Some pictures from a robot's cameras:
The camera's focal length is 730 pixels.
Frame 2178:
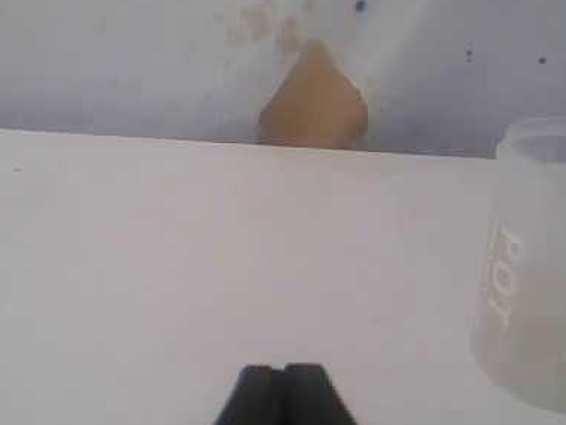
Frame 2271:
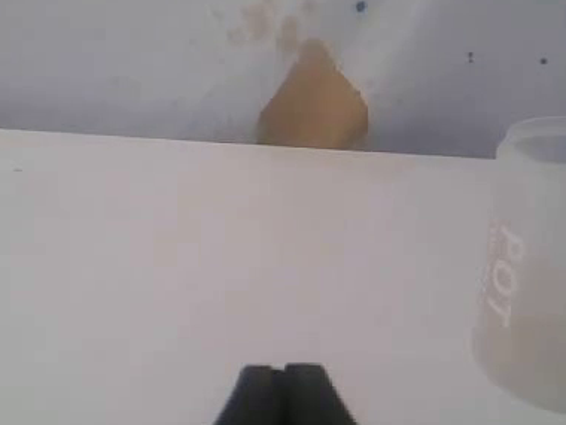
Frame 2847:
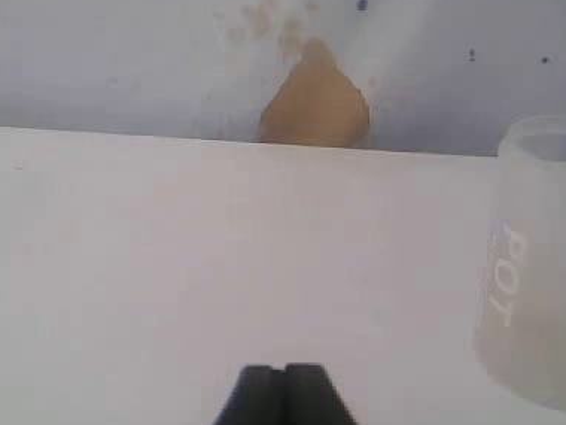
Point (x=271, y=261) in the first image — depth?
19.6 inches

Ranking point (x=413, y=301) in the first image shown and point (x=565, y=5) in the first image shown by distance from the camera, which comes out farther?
point (x=565, y=5) in the first image shown

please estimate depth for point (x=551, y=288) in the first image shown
14.5 inches

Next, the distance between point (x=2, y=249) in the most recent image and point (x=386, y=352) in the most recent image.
10.3 inches

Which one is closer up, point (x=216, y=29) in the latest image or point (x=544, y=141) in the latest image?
point (x=544, y=141) in the latest image

